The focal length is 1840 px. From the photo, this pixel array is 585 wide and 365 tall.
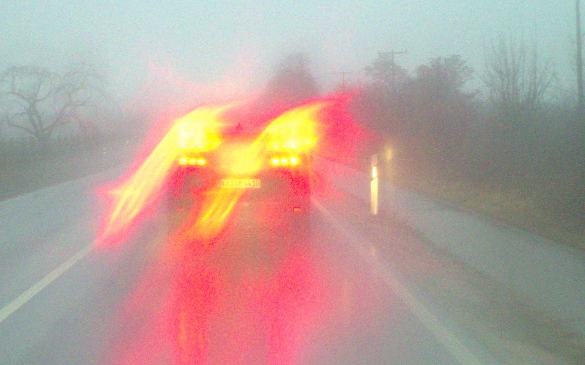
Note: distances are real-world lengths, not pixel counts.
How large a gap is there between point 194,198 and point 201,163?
410 millimetres

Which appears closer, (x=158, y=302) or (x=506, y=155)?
(x=158, y=302)

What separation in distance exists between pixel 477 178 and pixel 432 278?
29909 mm

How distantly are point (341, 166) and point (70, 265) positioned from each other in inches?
138

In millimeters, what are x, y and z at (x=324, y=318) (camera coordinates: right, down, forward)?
(371, 1572, 21415)

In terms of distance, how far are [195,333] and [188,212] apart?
1397 millimetres

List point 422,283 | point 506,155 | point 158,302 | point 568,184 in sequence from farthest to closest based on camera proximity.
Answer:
point 506,155
point 568,184
point 158,302
point 422,283

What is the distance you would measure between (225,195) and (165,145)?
92 cm

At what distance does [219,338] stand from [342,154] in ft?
8.39

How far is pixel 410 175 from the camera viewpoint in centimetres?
3241

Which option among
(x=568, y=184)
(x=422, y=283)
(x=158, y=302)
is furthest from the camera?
(x=568, y=184)

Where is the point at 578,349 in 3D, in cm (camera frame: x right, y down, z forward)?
(206, 120, 1333)

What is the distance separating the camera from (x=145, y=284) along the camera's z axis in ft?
70.0

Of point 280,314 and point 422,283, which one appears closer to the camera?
point 422,283

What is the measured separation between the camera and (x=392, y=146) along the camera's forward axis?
107ft

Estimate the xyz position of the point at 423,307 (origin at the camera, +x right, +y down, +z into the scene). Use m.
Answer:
(1.13, 1.07, 15.88)

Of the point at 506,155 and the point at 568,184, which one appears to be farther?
the point at 506,155

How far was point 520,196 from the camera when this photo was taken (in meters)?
41.1

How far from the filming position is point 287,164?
21.3 m

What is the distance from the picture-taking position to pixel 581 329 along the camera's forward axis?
15551 mm

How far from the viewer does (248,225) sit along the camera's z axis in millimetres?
21299

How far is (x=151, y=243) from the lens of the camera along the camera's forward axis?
21269 millimetres

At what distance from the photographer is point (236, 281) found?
21535mm
